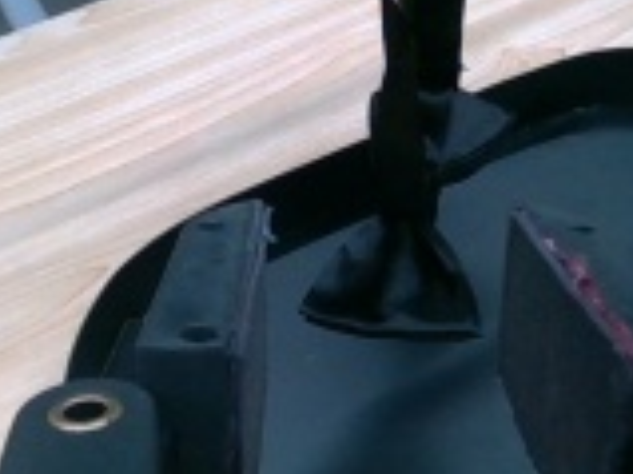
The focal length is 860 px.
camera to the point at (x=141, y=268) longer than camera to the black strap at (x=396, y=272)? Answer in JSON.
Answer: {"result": true}
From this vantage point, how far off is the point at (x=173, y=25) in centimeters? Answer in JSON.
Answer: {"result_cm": 42.9}
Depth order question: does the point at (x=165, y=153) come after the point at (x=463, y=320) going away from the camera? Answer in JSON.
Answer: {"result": true}
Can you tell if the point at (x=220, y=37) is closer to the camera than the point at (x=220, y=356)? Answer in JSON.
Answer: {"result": false}
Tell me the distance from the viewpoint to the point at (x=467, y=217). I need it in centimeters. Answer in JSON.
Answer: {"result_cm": 33.0}
